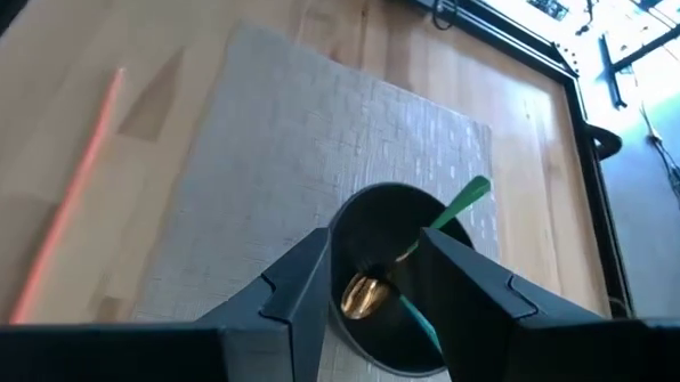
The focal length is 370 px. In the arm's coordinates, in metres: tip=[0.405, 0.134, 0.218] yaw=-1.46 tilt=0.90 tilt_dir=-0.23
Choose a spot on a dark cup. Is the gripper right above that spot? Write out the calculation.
Dark cup: pixel (377, 224)
Spot straight below the gripper: (246, 322)
Error right in the image ≈ 0.099 m
Error up in the image ≈ 0.084 m
Image right, in the arm's axes = (cos(yaw), sin(yaw)) = (cos(-1.46), sin(-1.46)) = (0.111, -0.994)
Image up, in the arm's axes = (-sin(yaw), cos(yaw)) = (0.994, 0.111)
Move = error right × image right + error up × image up = 0.099 × (0.111, -0.994) + 0.084 × (0.994, 0.111) = (0.094, -0.089) m
Goal = tip + move = (0.405, 0.134) + (0.094, -0.089) = (0.499, 0.045) m
Length of the move = √(0.094² + (-0.089)²) = 0.129 m
Lined up (within 0.02 m)? 0.129 ≥ 0.02, so no
